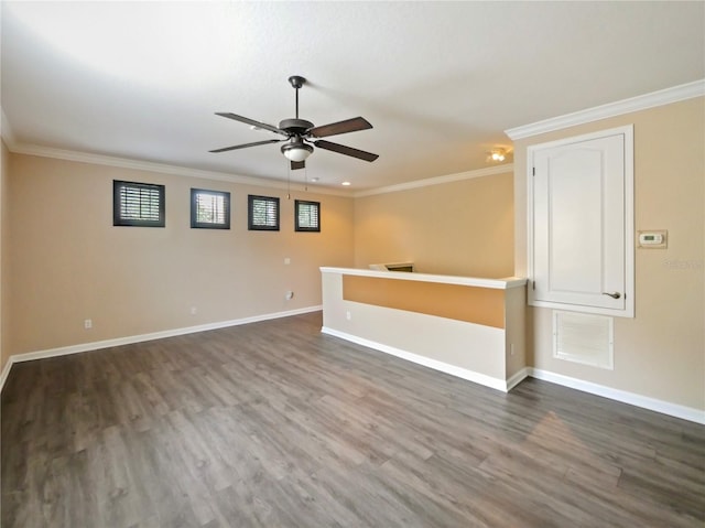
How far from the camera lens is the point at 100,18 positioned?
1811mm

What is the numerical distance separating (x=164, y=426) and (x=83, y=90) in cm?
284

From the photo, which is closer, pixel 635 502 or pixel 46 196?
pixel 635 502

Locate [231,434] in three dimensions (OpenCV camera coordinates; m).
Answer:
(-0.94, 1.33, 2.48)

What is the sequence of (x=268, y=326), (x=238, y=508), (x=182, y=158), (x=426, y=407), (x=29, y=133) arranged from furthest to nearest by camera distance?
(x=268, y=326)
(x=182, y=158)
(x=29, y=133)
(x=426, y=407)
(x=238, y=508)

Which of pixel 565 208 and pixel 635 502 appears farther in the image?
pixel 565 208

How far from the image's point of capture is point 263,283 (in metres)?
6.30

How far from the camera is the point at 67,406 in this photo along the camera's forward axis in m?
2.95

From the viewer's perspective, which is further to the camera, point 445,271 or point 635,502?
point 445,271

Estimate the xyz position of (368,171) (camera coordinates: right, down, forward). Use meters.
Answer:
(0.28, -1.62, 5.59)

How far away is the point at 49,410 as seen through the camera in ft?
9.39

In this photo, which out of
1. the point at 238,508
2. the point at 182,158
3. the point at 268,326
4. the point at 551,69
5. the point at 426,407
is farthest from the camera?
the point at 268,326

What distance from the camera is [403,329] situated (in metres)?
4.11

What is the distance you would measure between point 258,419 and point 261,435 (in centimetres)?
25

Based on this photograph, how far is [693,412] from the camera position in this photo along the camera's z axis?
8.59ft

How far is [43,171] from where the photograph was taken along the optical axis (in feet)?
13.8

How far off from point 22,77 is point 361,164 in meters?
3.78

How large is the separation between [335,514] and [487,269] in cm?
463

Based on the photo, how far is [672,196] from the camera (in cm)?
269

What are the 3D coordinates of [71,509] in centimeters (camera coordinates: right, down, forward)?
(-156, 136, 177)

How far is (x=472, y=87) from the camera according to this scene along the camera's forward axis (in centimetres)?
263

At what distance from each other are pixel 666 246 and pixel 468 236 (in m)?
3.07

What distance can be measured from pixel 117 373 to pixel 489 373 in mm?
4184
